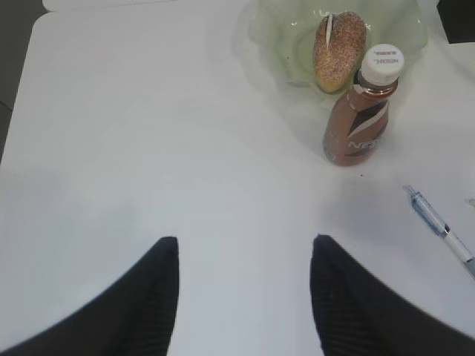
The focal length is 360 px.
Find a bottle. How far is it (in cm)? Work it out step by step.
Location: (358, 118)
Endpoints: (341, 97), (387, 112)
Size in pixels = √((387 - 341)² + (112 - 97)²) = 48 px
Real size ≈ 4.5 cm
Distance from the camera = focal length × real size / size in pixels = 360 × 4.5 / 48 = 33.8 cm
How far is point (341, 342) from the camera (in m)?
0.091
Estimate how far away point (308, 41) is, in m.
0.516
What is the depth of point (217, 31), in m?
0.540
